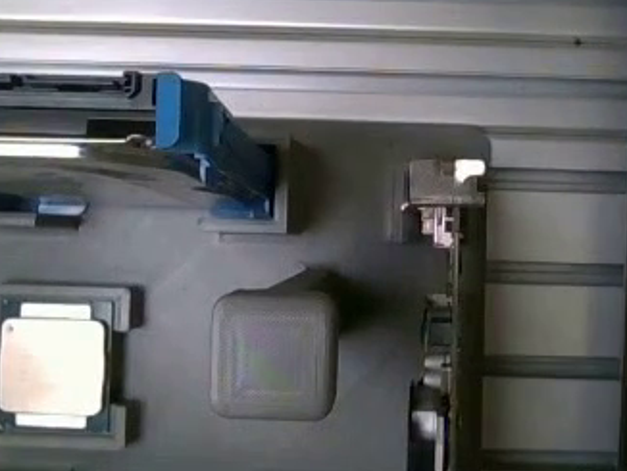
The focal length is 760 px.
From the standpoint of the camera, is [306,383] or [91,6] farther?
[91,6]

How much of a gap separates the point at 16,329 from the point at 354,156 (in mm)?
153

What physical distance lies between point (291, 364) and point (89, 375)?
6.21 inches

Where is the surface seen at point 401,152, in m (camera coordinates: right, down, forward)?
(0.037, -0.035, 0.317)

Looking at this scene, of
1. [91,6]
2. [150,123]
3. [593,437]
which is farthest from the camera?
[91,6]

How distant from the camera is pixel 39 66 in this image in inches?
13.24

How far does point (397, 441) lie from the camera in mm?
313

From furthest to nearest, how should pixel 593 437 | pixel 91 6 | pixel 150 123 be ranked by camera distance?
pixel 91 6 > pixel 593 437 > pixel 150 123

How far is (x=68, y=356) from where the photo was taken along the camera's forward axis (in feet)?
1.011

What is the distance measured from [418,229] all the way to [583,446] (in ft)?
0.401

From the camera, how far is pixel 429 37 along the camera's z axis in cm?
32.1

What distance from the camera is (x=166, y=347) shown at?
1.048 feet

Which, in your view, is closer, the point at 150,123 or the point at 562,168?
the point at 150,123

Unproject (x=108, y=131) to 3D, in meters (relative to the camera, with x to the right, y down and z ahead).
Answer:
(-0.045, -0.023, 0.170)

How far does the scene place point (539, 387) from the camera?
316mm

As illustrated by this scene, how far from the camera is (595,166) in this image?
314mm

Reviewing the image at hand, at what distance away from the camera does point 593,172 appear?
316 mm

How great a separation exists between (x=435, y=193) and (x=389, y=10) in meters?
0.156

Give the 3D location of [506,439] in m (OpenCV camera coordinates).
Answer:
(0.082, 0.086, 0.316)

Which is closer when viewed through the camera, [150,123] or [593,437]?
[150,123]

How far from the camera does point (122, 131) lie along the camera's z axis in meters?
0.170

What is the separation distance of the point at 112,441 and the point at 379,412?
0.108 m

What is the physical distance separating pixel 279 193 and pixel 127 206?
0.077 m
